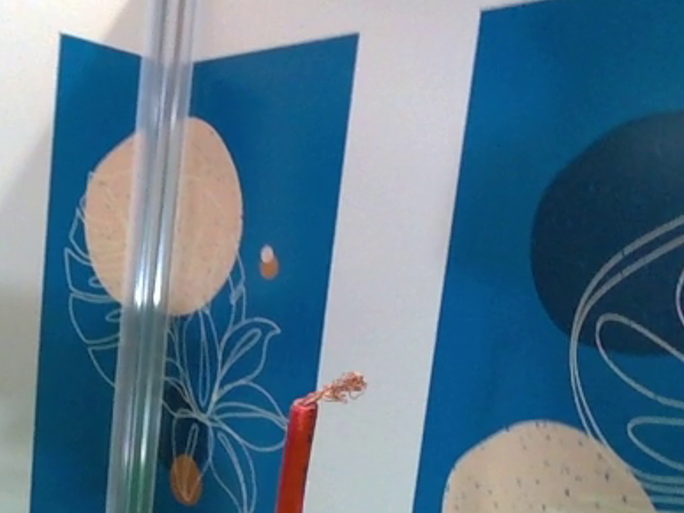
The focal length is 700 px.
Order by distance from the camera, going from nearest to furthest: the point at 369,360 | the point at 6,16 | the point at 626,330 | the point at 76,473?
the point at 626,330, the point at 369,360, the point at 6,16, the point at 76,473

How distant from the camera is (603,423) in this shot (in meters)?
0.476

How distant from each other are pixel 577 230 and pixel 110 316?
0.535m

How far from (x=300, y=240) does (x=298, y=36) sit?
20.2 cm

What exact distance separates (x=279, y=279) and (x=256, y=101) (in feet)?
0.626

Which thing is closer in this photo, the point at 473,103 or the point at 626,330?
the point at 626,330

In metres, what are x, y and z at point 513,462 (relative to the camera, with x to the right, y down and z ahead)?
(0.127, 0.153, 0.515)

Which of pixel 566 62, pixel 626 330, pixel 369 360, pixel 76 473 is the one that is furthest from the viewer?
pixel 76 473

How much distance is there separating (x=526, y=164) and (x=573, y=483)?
0.231 metres

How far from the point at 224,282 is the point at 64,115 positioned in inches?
9.86

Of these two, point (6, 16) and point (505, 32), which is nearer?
point (505, 32)

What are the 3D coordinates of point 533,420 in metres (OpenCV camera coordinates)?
(0.139, 0.120, 0.509)

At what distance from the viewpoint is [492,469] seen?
52.6cm

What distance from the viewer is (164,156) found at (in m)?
0.808

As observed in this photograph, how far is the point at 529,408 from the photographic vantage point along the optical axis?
511 mm

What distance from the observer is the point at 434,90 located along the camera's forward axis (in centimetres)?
59.0

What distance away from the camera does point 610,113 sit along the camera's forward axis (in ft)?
1.620

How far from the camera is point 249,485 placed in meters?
0.705

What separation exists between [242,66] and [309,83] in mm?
108

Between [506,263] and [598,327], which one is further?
[506,263]

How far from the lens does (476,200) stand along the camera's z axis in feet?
1.820

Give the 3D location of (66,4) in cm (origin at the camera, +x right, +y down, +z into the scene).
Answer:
(-29.3, -26.7, 73.4)

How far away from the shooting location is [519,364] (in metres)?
0.520
